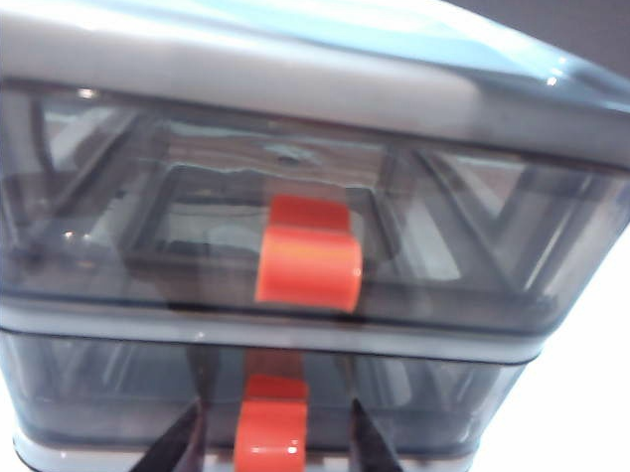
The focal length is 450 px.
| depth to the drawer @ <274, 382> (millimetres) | 102 |
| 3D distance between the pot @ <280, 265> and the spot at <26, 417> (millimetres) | Not in this picture |
